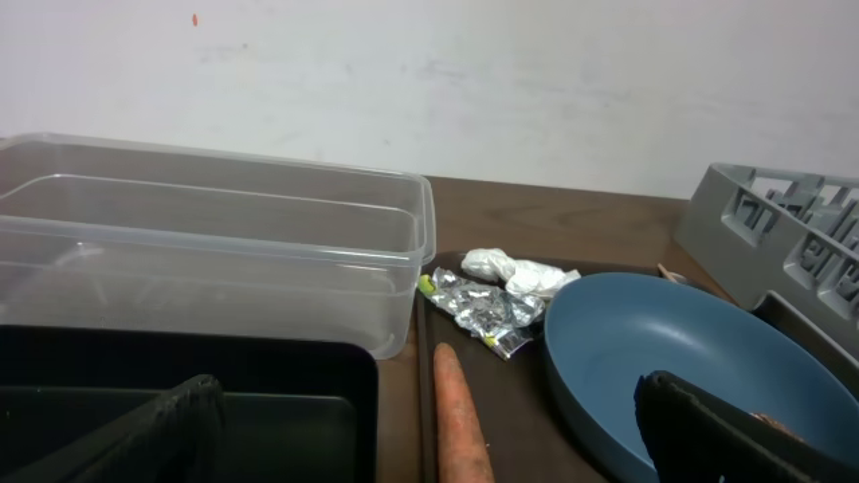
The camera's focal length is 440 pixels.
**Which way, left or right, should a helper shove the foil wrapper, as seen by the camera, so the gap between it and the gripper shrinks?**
Left.

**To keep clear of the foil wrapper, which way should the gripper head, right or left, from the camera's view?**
Left.

